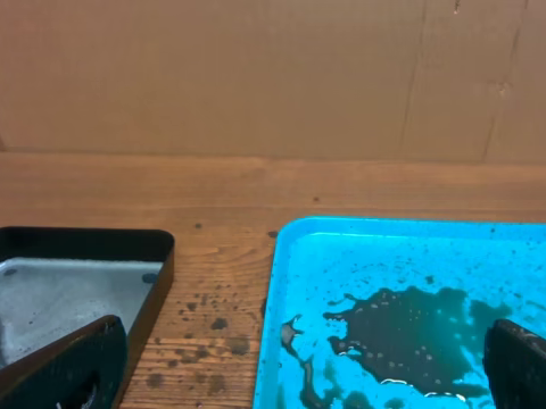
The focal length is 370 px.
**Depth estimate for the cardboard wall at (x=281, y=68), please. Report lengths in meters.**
Measured from the camera, the cardboard wall at (x=281, y=68) is 0.554 m away.

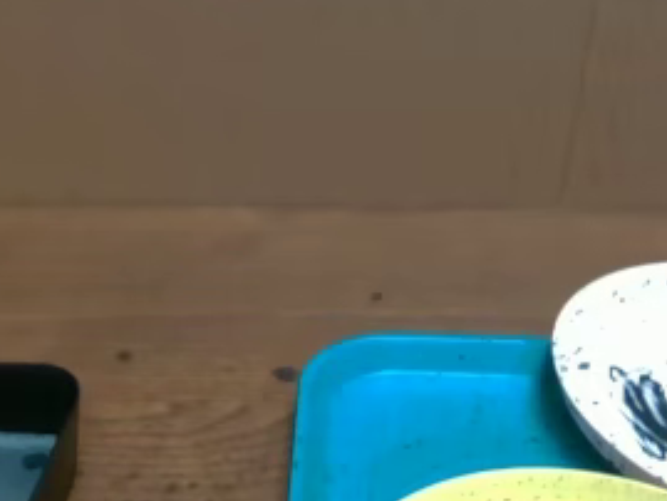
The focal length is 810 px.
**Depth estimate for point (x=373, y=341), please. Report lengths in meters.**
Measured from the camera, point (x=373, y=341) is 0.416 m away.

